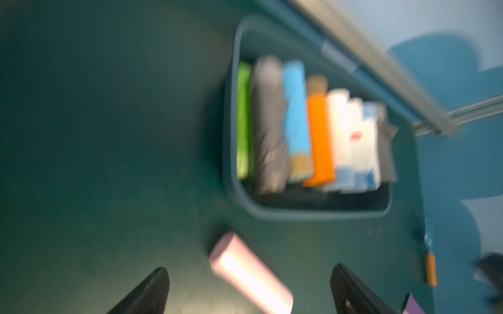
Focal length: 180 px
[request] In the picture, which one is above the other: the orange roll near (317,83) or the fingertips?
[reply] the orange roll near (317,83)
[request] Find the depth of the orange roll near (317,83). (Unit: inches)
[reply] 10.3 inches
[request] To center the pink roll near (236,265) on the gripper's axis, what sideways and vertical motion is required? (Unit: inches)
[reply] 0.5 inches left, 4.1 inches down
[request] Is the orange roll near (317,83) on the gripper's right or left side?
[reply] right
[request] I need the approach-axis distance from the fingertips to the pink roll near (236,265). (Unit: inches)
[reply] 3.1 inches
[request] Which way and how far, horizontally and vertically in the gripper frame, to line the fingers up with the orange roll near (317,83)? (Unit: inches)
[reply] 4.1 inches right, 3.0 inches up
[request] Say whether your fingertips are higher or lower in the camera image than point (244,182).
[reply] lower
